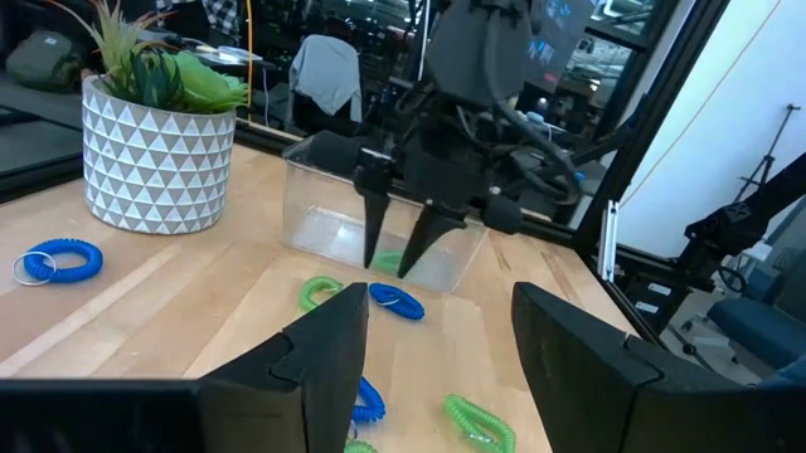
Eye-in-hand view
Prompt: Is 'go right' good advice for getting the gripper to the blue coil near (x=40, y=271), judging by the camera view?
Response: No.

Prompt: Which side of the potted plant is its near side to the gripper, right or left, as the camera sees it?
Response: Right.

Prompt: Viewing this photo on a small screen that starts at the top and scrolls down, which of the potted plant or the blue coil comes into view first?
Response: The potted plant.

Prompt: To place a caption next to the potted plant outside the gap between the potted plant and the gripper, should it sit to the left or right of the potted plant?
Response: Left.

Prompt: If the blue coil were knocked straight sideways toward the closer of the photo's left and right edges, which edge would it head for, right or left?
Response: Left.

